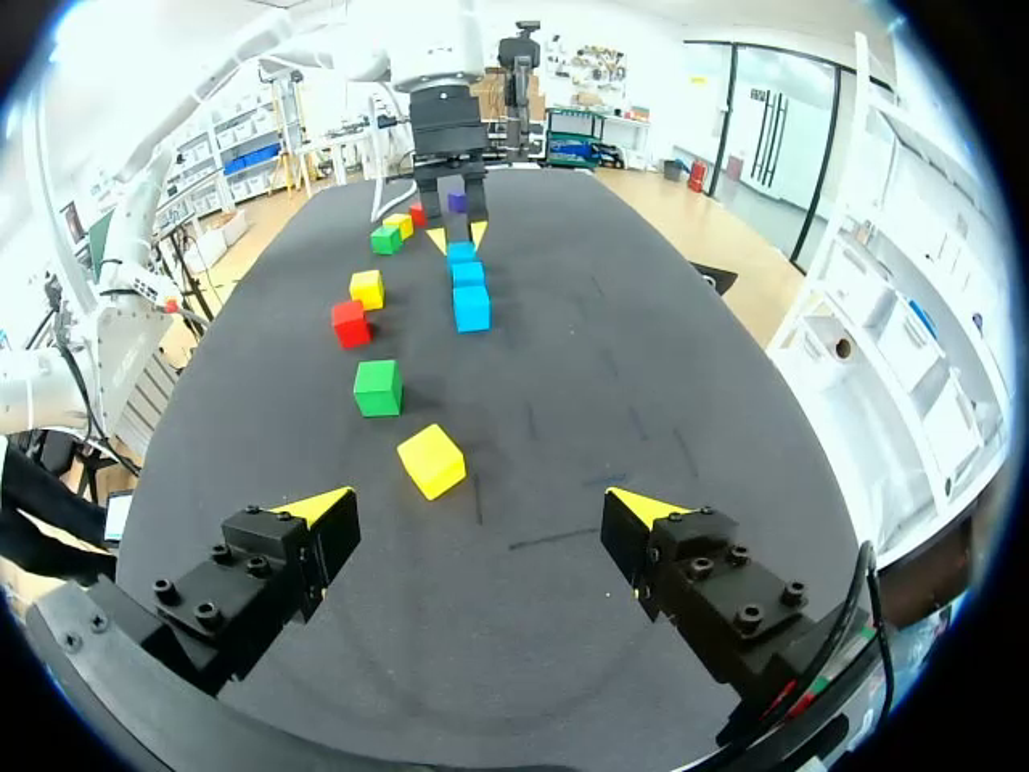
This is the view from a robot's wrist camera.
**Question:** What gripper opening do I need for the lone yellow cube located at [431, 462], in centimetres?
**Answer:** 3.3 centimetres

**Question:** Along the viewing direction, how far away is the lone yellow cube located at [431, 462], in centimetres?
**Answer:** 19.1 centimetres

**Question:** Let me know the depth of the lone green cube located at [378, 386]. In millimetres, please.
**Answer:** 230 millimetres

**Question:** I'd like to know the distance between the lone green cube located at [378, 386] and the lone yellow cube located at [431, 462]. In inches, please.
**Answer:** 2.9 inches

